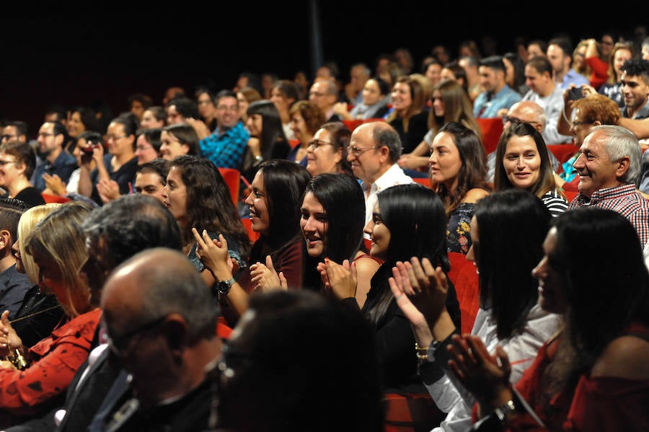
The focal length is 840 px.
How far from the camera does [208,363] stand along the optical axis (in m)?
1.46

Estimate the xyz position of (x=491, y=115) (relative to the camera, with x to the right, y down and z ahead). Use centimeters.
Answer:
(135, -81, 679)

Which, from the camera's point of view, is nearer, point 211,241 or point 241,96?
point 211,241

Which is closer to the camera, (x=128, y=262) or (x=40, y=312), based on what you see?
(x=128, y=262)

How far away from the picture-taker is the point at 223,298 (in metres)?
2.89

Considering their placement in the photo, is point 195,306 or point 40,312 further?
point 40,312

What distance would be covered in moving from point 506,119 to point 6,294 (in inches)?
116

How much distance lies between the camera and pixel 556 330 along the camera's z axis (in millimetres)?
1896

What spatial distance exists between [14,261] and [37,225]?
33.8 inches

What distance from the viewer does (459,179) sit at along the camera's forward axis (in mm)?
3967

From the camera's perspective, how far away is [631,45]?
22.2 ft

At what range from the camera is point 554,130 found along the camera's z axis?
5.61 meters

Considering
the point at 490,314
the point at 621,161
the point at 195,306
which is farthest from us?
the point at 621,161

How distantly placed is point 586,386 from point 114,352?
87 centimetres

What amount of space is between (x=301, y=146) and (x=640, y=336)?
4.64 metres

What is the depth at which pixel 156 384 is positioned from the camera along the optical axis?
1448 millimetres

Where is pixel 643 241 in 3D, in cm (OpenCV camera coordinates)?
(117, 9, 309)

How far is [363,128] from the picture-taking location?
4434 millimetres

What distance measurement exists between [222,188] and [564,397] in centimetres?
216

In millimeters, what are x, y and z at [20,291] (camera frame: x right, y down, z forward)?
(-1057, 261, 2924)

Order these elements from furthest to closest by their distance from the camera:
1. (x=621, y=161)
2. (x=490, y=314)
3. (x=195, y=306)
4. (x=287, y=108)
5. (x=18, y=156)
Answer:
(x=287, y=108), (x=18, y=156), (x=621, y=161), (x=490, y=314), (x=195, y=306)

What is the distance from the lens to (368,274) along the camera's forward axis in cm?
279

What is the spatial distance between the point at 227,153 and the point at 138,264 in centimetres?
487
